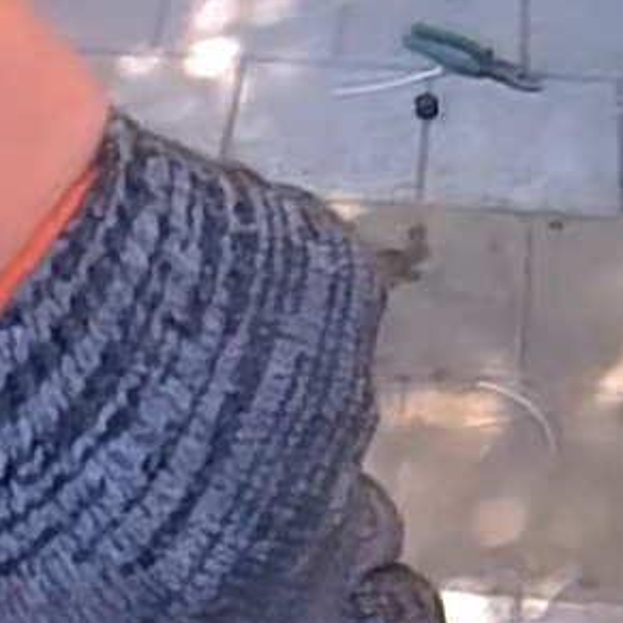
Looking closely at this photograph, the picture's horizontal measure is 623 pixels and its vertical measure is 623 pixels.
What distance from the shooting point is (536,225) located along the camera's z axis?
5.449ft

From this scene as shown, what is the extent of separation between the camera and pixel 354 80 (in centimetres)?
182.5

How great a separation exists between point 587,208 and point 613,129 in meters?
0.135

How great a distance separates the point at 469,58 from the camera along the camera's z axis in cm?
182.3

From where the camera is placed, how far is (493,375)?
154.9 cm

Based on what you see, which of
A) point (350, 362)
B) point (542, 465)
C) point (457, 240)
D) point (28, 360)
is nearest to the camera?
point (28, 360)

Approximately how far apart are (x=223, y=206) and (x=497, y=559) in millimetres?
1241

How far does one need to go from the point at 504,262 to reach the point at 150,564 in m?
1.417

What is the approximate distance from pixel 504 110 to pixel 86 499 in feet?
5.233

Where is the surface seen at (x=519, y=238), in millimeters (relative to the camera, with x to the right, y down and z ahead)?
(237, -83, 1652)

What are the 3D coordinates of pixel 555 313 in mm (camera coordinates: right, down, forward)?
(267, 2, 1585)

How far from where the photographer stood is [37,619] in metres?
0.244

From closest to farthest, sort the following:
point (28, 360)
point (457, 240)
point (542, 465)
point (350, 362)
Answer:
point (28, 360) < point (350, 362) < point (542, 465) < point (457, 240)

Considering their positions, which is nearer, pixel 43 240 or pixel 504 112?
pixel 43 240

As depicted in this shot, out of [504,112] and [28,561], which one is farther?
[504,112]

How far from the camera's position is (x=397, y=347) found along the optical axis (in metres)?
1.565

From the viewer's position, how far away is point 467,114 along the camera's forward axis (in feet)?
5.833

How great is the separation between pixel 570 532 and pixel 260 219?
1.251 meters

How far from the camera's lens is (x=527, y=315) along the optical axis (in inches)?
62.51

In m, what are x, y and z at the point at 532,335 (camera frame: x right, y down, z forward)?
(0.239, 0.025, 1.574)

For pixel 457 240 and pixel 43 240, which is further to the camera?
pixel 457 240

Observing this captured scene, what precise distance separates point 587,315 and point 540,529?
254mm

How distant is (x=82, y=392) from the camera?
0.234 m
